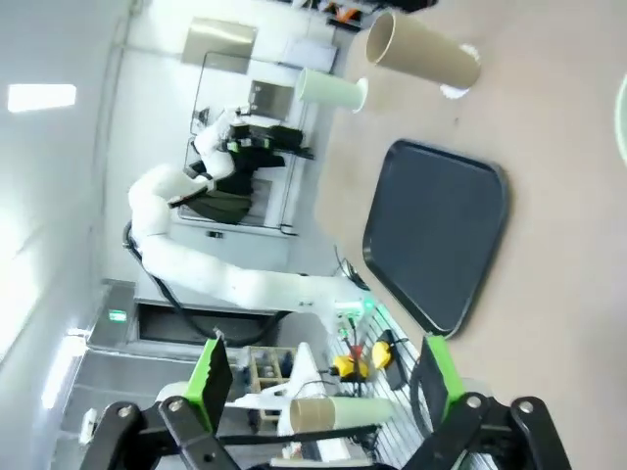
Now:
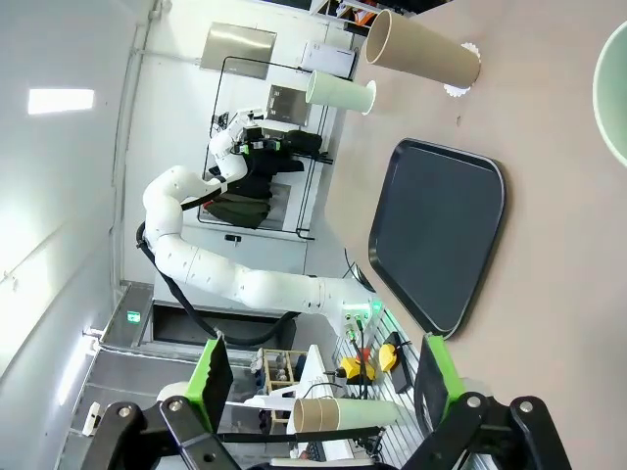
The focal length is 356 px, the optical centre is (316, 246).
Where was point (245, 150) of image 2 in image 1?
[233, 148]
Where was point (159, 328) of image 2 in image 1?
[144, 327]
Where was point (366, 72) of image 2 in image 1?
[358, 70]
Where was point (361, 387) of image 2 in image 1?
[354, 384]
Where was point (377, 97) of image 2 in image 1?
[369, 95]
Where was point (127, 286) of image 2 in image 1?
[110, 285]
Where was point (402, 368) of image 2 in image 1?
[396, 366]
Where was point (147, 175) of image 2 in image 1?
[128, 172]
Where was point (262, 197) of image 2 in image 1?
[243, 193]
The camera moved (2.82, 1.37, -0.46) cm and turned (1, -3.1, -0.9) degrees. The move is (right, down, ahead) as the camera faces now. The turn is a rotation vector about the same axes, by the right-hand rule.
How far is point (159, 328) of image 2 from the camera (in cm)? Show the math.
In image 1: (144, 327)
Lens distortion: too large to triangulate
Depth by eye ≈ 501.9 cm
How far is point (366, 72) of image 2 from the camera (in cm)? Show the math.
In image 1: (358, 70)
Lens distortion: too large to triangulate
Depth by eye ≈ 90.4 cm
